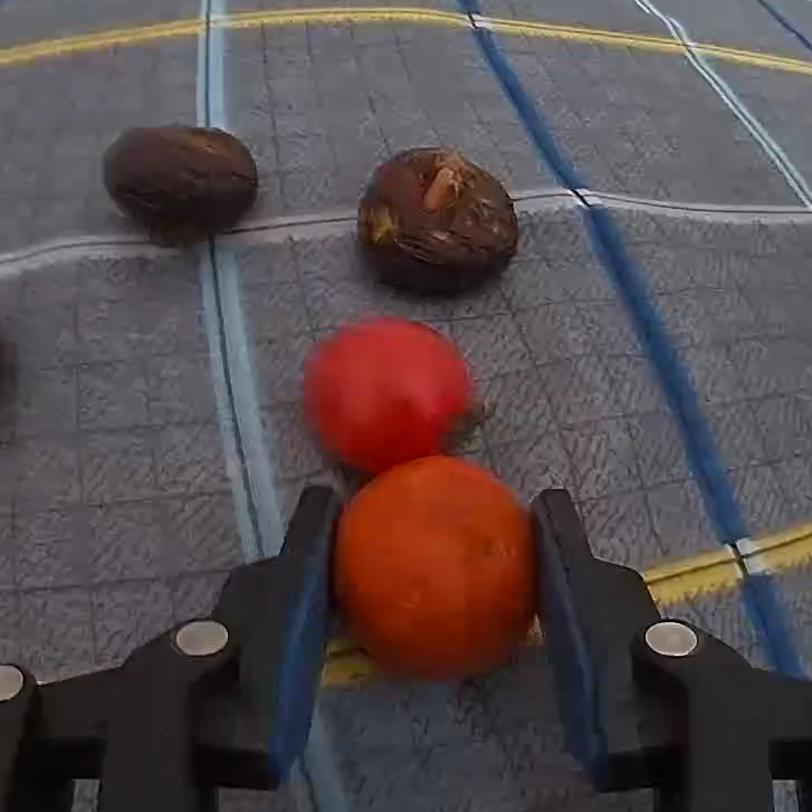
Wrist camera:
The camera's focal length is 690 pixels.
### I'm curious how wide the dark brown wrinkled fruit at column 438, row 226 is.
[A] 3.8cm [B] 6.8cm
[A] 3.8cm

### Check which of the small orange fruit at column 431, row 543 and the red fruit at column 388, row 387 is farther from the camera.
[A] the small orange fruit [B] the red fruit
[B] the red fruit

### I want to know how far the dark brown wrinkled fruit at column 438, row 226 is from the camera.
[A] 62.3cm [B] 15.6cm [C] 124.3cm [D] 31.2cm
[B] 15.6cm

